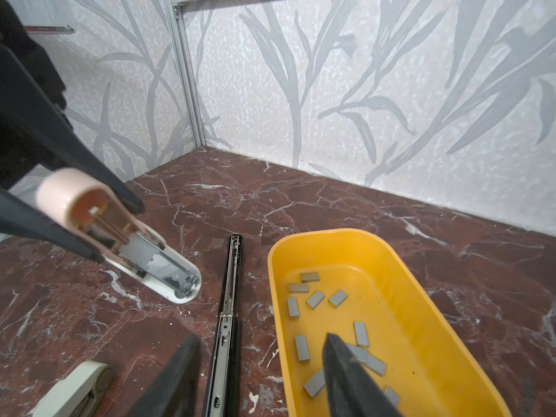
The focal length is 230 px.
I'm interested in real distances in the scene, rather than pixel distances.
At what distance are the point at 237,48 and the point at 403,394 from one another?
2.401 ft

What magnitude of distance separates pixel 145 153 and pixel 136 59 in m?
0.244

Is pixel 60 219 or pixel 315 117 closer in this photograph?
pixel 60 219

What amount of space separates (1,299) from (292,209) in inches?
20.11

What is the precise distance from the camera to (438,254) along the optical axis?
404 millimetres

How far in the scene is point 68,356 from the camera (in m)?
0.270

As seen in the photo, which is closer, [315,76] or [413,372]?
[413,372]

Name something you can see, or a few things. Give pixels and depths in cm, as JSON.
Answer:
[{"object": "yellow tray", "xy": [274, 289], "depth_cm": 27.0}, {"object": "pale pink stapler", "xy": [122, 238], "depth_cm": 11.7}]

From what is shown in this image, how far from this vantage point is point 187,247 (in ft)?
1.373

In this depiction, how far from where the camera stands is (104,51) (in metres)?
0.555

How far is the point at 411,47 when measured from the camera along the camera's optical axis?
0.452 metres

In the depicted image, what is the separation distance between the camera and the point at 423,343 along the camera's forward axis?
0.870 feet

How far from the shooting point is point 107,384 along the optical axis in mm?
246

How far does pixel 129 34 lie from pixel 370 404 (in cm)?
82.6

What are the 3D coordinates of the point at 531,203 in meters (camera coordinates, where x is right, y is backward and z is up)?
(0.458, -0.466, 0.009)

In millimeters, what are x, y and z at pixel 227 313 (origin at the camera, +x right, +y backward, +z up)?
(-64, -289, -124)

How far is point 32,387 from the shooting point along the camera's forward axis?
24.4 cm

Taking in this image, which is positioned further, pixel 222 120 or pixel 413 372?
pixel 222 120
